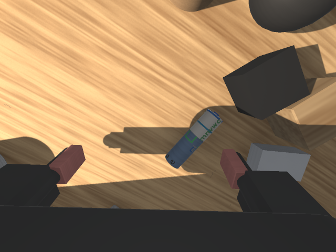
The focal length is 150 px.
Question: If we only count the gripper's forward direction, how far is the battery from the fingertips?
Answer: 8 mm

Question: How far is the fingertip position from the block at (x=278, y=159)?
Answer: 94 mm

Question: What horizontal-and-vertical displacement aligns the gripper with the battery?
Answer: right: 29 mm; up: 8 mm

